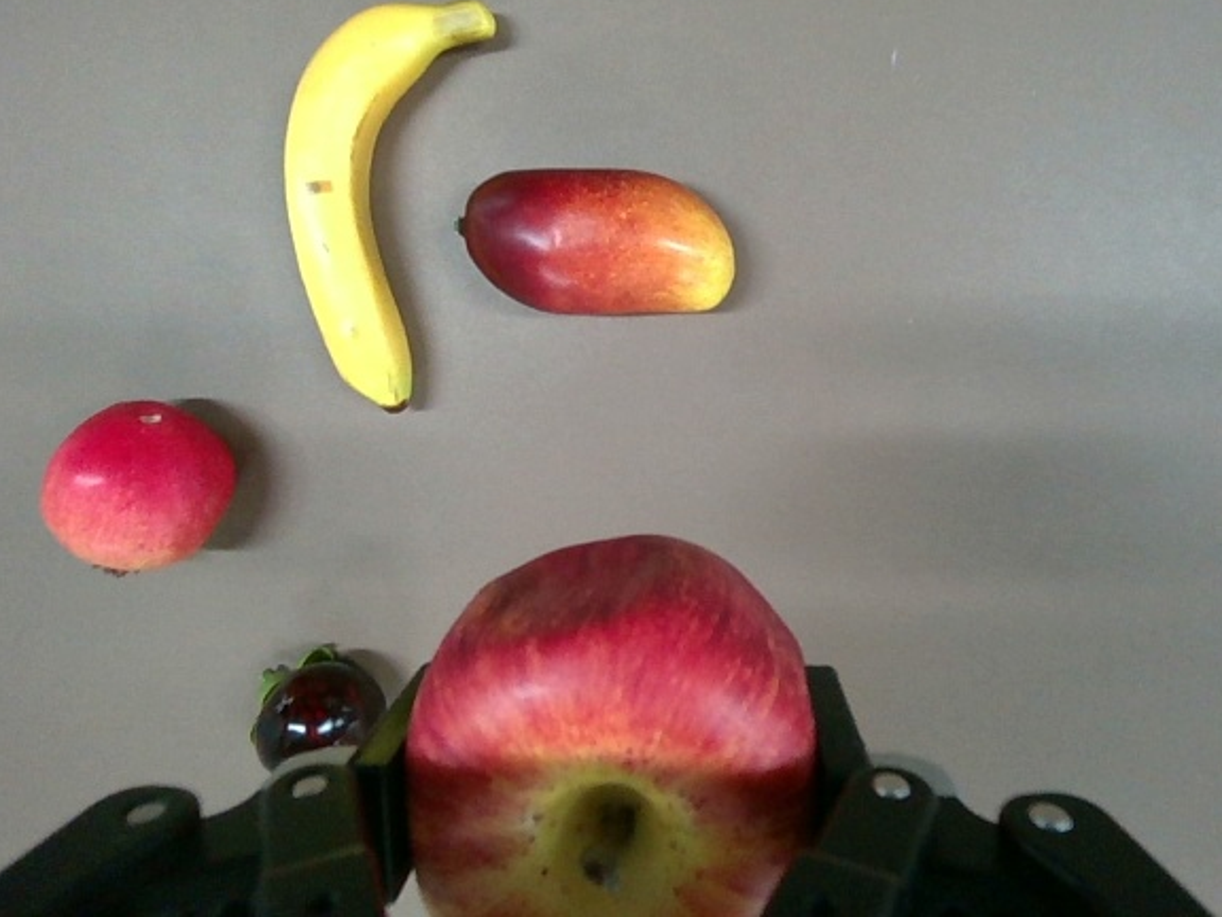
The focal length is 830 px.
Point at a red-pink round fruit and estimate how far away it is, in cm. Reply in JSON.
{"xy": [138, 487], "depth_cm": 36.4}
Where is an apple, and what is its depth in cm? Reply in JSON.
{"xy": [609, 714], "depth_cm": 11.8}
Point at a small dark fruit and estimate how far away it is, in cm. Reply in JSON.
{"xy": [317, 710], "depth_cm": 39.9}
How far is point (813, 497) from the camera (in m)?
0.412
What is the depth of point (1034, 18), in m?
0.373
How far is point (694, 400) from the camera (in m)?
0.408
